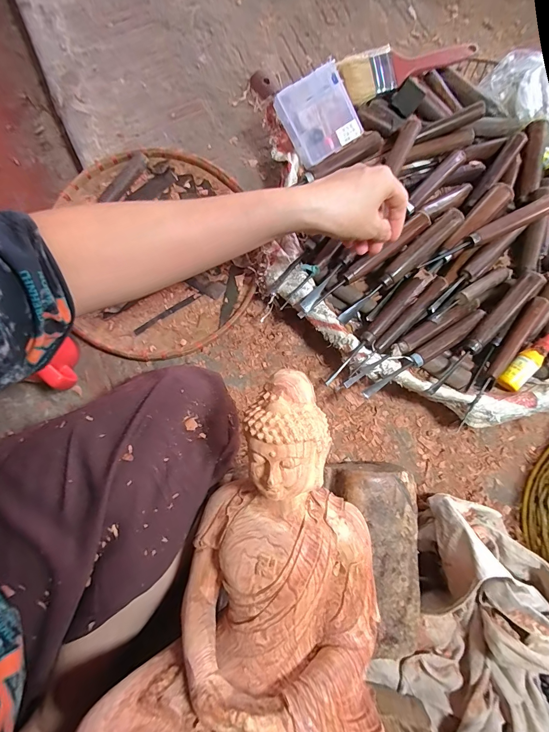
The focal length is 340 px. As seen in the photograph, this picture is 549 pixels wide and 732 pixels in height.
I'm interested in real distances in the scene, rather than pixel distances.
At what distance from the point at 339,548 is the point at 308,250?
31.3cm

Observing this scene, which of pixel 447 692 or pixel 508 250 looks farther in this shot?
pixel 508 250

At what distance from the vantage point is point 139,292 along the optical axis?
0.274 m

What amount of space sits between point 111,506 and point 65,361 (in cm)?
22.6

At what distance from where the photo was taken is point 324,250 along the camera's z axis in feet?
1.316

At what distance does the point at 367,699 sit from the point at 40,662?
274 mm

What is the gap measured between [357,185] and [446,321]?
20.1 cm

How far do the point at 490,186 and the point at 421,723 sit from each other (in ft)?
1.952

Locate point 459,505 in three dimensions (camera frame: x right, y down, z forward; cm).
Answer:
(19.7, 14.9, 36.5)

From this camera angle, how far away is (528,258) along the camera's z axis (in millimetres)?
430

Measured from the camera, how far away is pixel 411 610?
31.5 centimetres

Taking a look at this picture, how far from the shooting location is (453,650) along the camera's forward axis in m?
0.371

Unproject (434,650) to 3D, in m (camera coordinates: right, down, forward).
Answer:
(0.174, 0.310, 0.373)

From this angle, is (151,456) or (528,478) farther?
(528,478)

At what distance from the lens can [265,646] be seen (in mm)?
249

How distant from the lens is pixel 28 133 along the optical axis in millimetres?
585

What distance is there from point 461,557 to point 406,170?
18.21 inches

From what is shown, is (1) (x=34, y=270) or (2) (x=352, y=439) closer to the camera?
(1) (x=34, y=270)

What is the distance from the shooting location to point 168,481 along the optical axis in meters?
0.301

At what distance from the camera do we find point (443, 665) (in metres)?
0.368

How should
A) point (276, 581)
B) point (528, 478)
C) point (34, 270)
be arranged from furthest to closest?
1. point (528, 478)
2. point (276, 581)
3. point (34, 270)

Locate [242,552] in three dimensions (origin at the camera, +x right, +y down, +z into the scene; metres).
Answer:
(-0.024, 0.139, 0.255)

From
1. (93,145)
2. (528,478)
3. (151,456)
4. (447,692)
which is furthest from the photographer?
(93,145)
